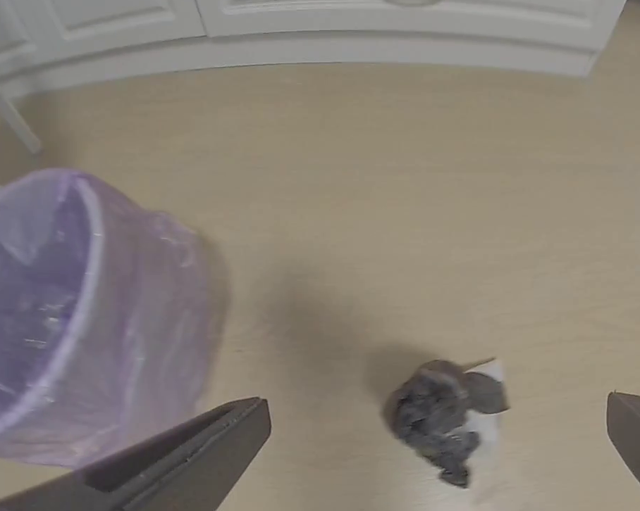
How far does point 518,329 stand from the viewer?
0.407 meters

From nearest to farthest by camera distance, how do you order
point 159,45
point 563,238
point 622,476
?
1. point 622,476
2. point 563,238
3. point 159,45

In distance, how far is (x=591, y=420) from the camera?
0.339 metres

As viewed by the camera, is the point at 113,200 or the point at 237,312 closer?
the point at 113,200

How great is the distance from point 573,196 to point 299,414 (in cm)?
50.1

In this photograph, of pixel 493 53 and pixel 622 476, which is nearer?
pixel 622 476

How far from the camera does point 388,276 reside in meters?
0.471

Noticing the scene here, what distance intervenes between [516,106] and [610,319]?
0.418m

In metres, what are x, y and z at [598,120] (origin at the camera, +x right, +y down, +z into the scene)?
(0.519, -0.258, 0.529)

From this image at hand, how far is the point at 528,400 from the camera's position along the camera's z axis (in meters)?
0.369

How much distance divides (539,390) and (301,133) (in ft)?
1.742

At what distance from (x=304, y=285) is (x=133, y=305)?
0.238 meters

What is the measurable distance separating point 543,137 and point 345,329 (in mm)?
465

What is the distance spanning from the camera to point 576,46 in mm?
516

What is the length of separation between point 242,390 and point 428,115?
1.688ft

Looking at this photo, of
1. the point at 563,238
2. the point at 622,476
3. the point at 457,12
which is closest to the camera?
the point at 622,476

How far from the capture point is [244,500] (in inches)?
15.12

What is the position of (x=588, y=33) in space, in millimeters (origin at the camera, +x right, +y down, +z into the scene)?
(484, -425, 485)

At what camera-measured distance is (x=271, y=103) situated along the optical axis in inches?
26.11

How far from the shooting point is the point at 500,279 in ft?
1.441

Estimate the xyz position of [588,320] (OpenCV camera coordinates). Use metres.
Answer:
(0.343, 0.094, 0.389)

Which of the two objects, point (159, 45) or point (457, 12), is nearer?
point (457, 12)

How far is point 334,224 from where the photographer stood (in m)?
0.520
